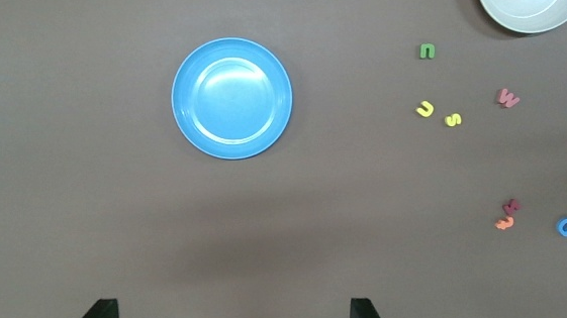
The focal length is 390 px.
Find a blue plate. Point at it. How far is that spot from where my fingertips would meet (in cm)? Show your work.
Where the fingertips would meet: at (236, 306), depth ≈ 16.4 cm
Blue plate: at (231, 88), depth ≈ 65.8 cm
Ahead = object depth - fingertip depth = 65.8 - 16.4 = 49.4 cm
Right of the fingertips ≈ -3.8 cm
Down from the fingertips ≈ -18.1 cm
Total distance = √(ahead² + right² + down²) = √(49.4² + (-3.8)² + (-18.1)²) = 52.7 cm
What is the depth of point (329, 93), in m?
0.670
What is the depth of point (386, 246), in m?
0.714
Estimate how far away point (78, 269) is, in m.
0.708
